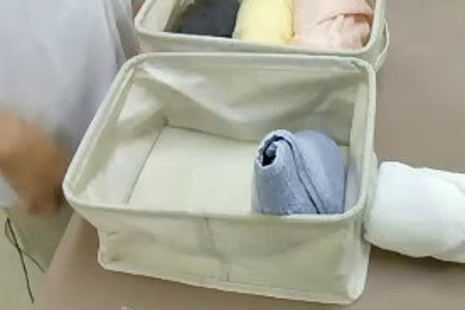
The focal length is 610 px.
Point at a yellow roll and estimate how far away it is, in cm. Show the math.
Position in the image: (265, 19)
Edge pixels: (238, 15), (293, 15)
Size in pixels = 293 - 238 = 55 px
True size ≈ 7.3 cm
Distance = focal length × true size / size in pixels = 610 × 7.3 / 55 = 81.0 cm
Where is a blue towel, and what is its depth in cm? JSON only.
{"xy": [299, 165], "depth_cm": 51.2}
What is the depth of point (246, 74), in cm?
66.5
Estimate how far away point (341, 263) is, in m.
0.547
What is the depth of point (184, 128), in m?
0.738
